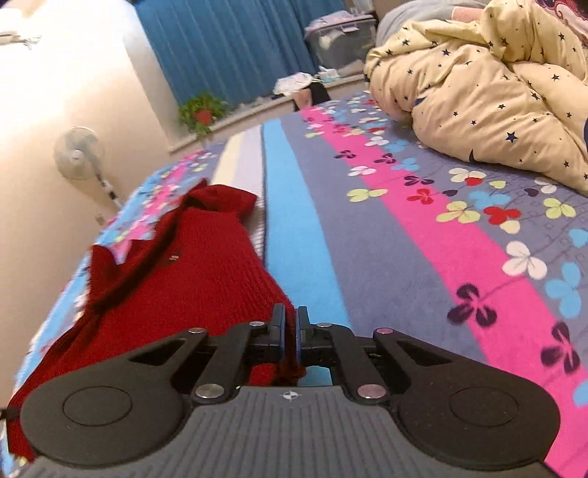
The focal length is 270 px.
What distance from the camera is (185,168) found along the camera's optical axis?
4.242 feet

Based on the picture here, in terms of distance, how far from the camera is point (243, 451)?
39 mm

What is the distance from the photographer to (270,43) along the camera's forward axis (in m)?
2.014

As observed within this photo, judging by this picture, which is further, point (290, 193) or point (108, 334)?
point (290, 193)

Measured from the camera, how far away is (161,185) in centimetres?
120.5

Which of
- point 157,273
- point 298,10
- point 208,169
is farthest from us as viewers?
point 298,10

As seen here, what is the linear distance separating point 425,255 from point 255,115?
6.177 feet

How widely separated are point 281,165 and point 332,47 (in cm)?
154.4

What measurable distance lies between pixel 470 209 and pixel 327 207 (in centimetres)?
27.0

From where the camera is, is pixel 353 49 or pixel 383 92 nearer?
pixel 383 92

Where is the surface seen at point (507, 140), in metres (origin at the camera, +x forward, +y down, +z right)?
(0.369, -0.200, 0.409)

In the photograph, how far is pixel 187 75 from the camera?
2.138m

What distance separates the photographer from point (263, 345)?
91 millimetres

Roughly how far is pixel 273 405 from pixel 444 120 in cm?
61.8

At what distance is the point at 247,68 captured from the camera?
7.077 feet

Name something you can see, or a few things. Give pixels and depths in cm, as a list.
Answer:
- flowered bedspread (386, 257): 36.5 cm

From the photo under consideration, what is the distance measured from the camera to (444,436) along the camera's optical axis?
3.8 centimetres

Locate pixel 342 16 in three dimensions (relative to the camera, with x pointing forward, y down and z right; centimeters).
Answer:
(157.5, -180.6, 40.8)
